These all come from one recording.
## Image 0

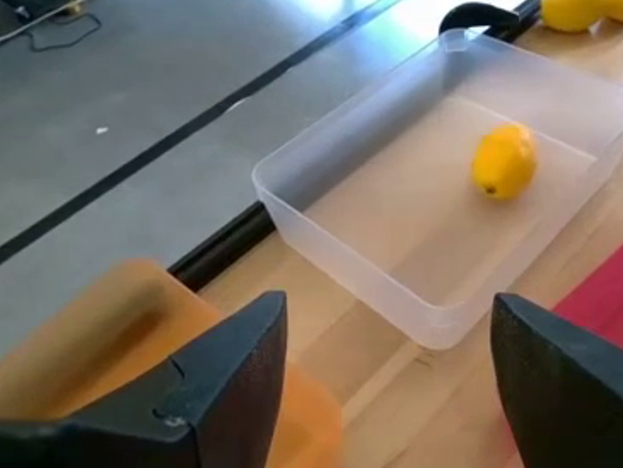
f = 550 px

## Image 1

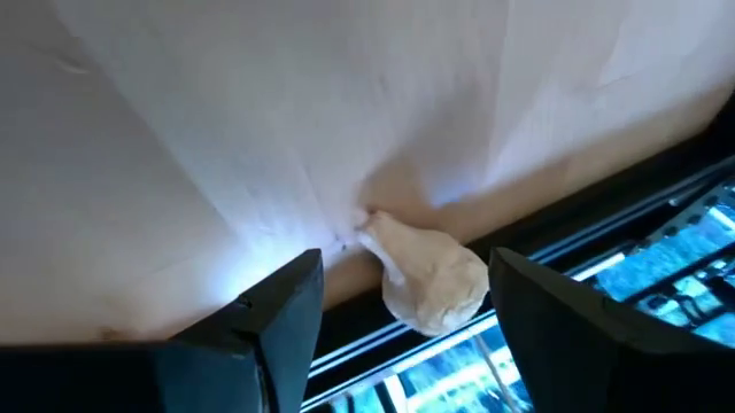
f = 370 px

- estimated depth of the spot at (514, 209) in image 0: 43 cm.
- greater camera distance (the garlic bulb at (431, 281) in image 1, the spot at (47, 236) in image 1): The garlic bulb at (431, 281) in image 1.
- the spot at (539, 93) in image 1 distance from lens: 13 cm.
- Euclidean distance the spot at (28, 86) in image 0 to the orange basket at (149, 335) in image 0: 230 cm.
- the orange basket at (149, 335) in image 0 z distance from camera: 40 cm.
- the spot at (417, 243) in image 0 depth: 42 cm.
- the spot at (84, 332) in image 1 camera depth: 12 cm.
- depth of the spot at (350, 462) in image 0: 33 cm.
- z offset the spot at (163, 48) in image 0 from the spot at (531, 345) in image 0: 227 cm.
